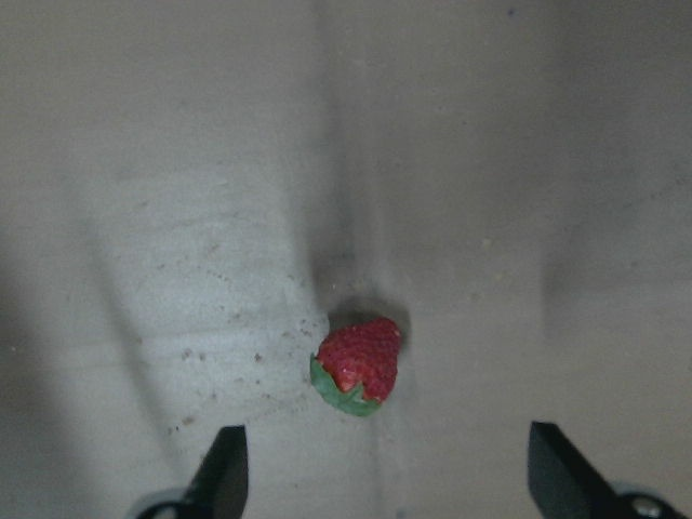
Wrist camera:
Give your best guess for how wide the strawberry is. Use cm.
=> 3.1cm.
